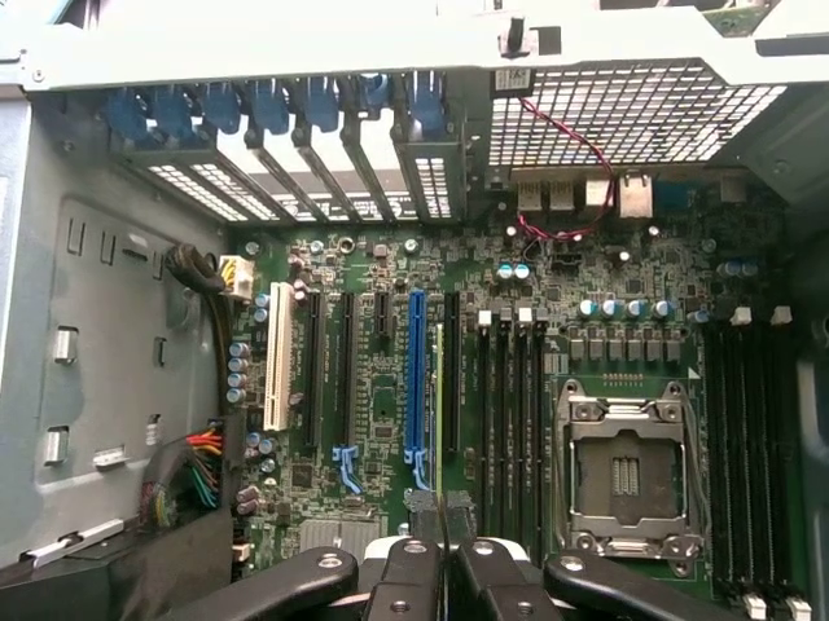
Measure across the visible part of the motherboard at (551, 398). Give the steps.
Real size ≈ 30.1 cm
Opposite edges: (246, 416), (784, 385)
Size in the image = sqrt((784 - 246)^2 + (416 - 385)^2) = 539 px
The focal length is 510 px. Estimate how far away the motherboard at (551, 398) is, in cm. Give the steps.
Depth = focal length * real size / size in the image = 510 * 30.1 / 539 = 28.5 cm
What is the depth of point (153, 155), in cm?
21.5
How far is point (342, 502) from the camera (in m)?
0.292
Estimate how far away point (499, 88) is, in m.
0.174
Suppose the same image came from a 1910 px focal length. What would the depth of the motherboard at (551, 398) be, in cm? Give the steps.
Depth = focal length * real size / size in the image = 1910 * 30.1 / 539 = 106.7 cm
